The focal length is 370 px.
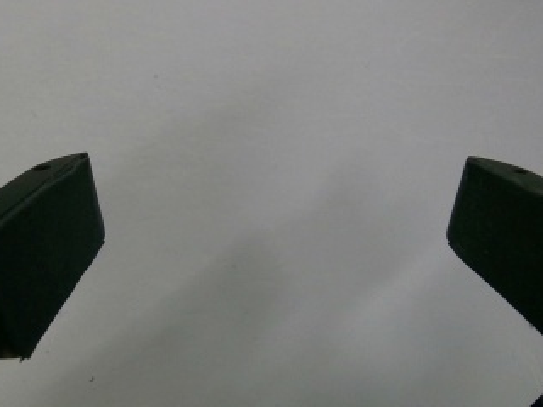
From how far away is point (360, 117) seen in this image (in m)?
0.178

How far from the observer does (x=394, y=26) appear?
0.203m

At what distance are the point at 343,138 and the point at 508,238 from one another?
4.16 inches

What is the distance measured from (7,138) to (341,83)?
164 millimetres

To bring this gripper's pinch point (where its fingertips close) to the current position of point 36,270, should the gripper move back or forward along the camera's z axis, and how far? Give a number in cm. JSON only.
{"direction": "back", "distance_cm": 4.3}

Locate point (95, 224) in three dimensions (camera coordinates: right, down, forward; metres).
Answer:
(-0.042, 0.005, 0.085)

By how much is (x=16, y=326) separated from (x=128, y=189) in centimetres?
10.6

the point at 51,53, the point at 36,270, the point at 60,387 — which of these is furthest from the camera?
the point at 51,53

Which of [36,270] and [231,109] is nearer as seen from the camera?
[36,270]

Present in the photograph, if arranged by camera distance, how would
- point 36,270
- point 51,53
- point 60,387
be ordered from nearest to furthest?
point 36,270 < point 60,387 < point 51,53

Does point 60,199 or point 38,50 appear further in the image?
point 38,50

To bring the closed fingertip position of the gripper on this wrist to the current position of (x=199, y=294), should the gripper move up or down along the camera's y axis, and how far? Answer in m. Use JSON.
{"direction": "down", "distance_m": 0.040}

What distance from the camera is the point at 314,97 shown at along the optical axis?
0.182m

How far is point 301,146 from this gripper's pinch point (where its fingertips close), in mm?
68

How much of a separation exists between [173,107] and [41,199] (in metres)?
0.120

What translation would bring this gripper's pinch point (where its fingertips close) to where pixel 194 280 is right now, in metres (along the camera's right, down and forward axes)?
(-0.030, 0.035, 0.037)

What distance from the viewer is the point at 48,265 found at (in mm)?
68

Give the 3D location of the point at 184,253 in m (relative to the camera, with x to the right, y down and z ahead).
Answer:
(-0.036, 0.020, 0.149)

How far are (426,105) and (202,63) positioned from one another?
114 millimetres

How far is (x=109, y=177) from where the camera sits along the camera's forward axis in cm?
16.2

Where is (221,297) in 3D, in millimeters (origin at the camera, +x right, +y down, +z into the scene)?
(-20, 37, 143)

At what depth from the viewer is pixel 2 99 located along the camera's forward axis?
0.579 feet

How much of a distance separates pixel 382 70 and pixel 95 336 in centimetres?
17.9

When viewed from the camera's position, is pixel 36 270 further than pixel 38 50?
No

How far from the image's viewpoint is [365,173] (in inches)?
6.56

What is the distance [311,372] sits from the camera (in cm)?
13.3

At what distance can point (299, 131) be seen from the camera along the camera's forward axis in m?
0.174
